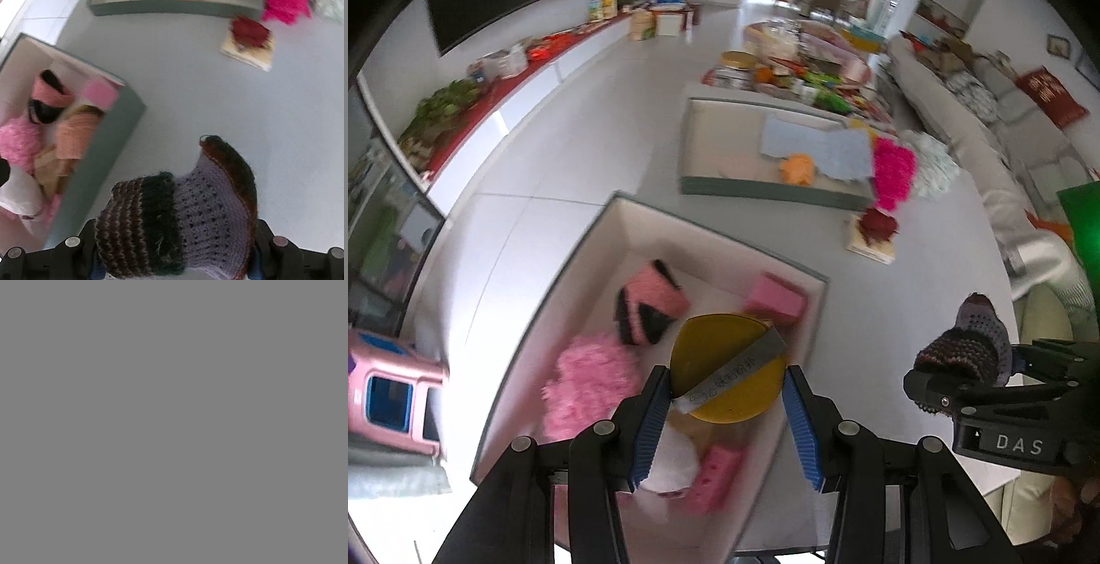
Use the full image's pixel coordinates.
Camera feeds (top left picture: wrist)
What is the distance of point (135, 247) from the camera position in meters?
0.07

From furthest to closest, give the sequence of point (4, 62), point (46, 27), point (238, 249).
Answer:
point (46, 27)
point (4, 62)
point (238, 249)

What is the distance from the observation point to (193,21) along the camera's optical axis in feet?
0.99

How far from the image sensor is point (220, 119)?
0.27 metres

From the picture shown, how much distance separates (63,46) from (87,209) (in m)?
0.28

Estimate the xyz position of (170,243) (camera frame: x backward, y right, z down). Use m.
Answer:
(-0.075, -0.001, 0.040)

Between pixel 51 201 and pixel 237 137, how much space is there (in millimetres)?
262

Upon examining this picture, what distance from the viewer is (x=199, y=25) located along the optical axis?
29.9 centimetres

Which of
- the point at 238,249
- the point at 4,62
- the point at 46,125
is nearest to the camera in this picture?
the point at 238,249

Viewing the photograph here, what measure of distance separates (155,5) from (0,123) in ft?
1.02

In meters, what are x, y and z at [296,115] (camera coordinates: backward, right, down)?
(-0.263, 0.177, -0.036)

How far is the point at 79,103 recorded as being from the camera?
0.946 ft

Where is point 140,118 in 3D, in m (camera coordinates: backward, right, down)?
(-0.279, -0.043, -0.028)

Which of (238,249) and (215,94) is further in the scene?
(215,94)

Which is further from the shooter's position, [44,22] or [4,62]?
[44,22]

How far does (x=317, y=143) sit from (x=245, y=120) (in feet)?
0.38

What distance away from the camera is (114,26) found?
12.37 inches

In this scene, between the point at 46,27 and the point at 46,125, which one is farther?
the point at 46,27

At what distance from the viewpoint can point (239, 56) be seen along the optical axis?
269 mm

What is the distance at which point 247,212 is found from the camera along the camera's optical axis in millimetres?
75

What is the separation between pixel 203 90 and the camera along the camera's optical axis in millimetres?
281

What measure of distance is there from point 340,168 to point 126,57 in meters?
0.37
